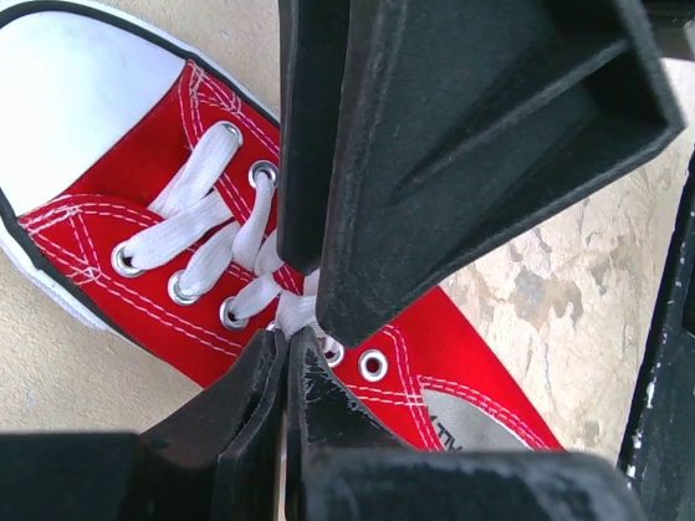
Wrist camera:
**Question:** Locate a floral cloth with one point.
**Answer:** I don't see the floral cloth anywhere in the frame.

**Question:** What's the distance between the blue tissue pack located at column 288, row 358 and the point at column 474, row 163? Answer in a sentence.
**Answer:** I can't tell, because I don't see any blue tissue pack.

**Question:** Find the red canvas and give the pixel.
**Answer:** column 478, row 363

**Question:** How far is the point at column 645, row 318 from the point at column 456, row 392? Answer in a sentence.
**Answer:** Measured point to point, the point at column 645, row 318 and the point at column 456, row 392 are 18.2 centimeters apart.

